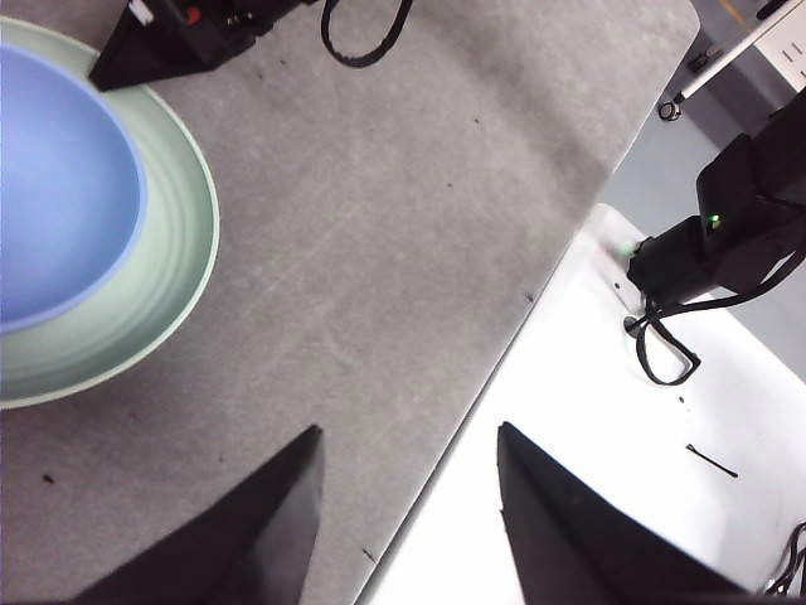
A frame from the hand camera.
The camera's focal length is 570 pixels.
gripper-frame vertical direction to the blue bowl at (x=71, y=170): up
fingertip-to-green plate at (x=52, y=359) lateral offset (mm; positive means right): -166
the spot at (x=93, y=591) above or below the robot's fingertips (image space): below
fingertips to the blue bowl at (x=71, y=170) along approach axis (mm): 195
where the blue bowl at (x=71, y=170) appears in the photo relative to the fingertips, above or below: above
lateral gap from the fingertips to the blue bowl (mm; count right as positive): -176
